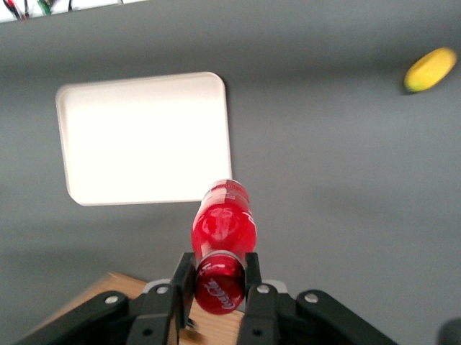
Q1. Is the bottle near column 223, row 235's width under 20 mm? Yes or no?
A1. No

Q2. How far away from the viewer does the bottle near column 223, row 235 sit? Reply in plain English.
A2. The bottle near column 223, row 235 lies at roughly 0.174 m from the camera.

